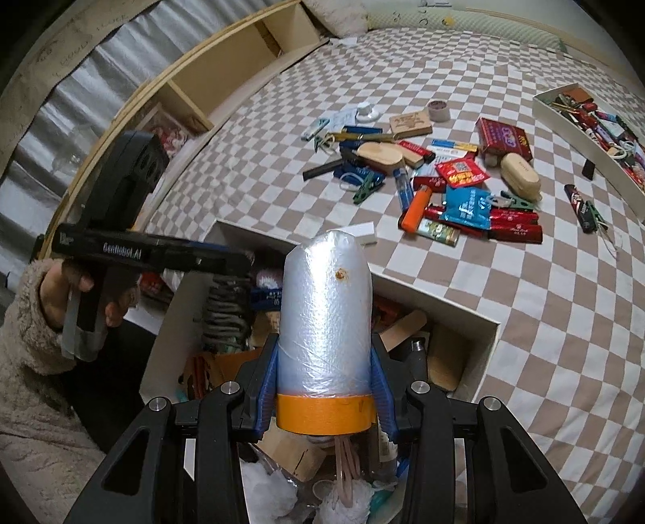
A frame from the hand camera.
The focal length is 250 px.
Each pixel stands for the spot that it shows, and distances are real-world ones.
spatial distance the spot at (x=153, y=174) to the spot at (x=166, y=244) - 10.3 centimeters.
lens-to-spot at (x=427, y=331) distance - 20.1 centimeters.
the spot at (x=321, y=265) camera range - 10.4 centimeters.
